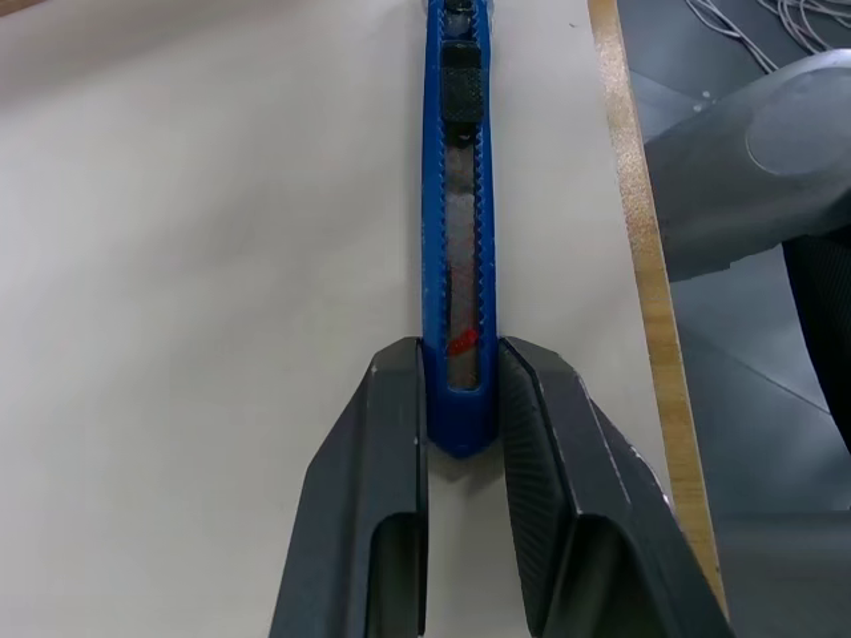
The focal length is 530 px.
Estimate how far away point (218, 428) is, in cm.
10.4
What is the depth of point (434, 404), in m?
0.095
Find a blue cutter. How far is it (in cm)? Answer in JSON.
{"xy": [458, 239], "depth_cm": 10.6}
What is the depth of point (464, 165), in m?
0.110
